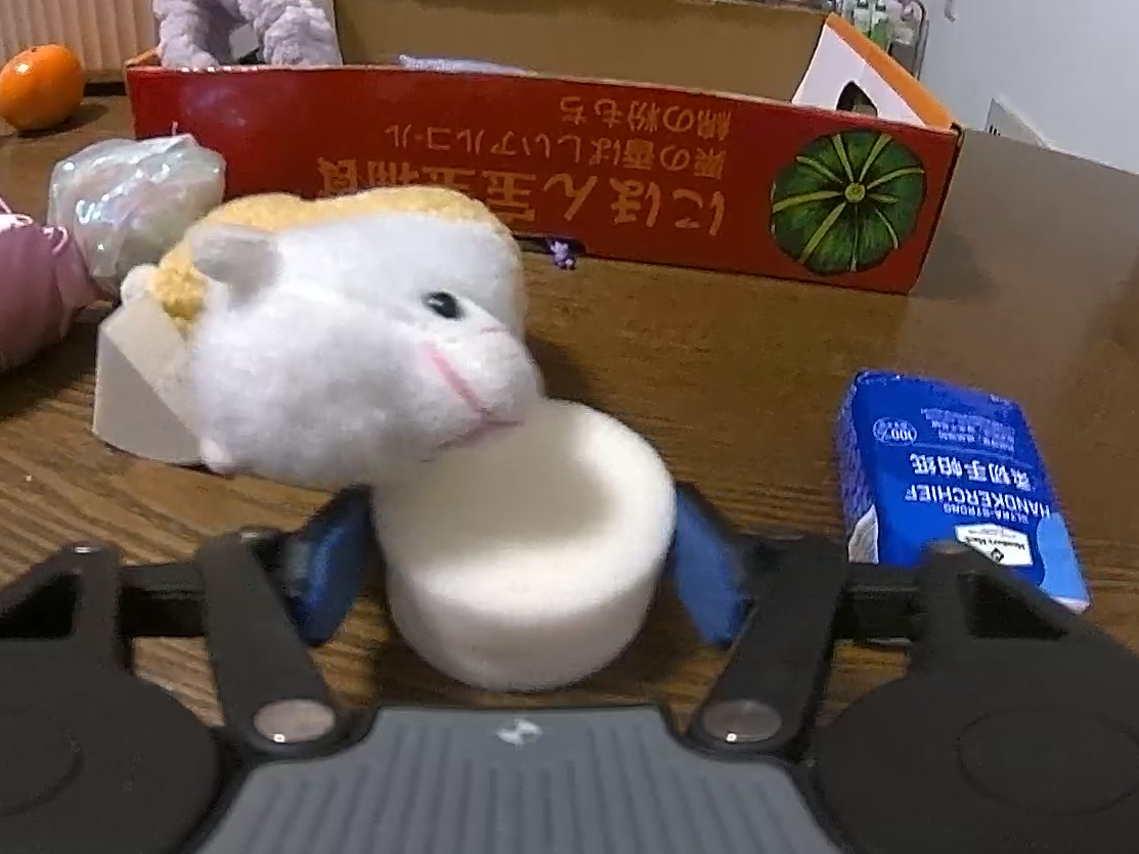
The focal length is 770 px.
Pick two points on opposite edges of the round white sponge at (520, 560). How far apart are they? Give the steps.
Actual span ≈ 5.4 cm
Endpoints: (395, 623), (672, 486)
Span in the image = √((672 - 395)² + (623 - 486)²) = 309 px
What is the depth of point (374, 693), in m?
0.134
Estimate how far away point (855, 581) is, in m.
0.088
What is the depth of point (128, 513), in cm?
17.1
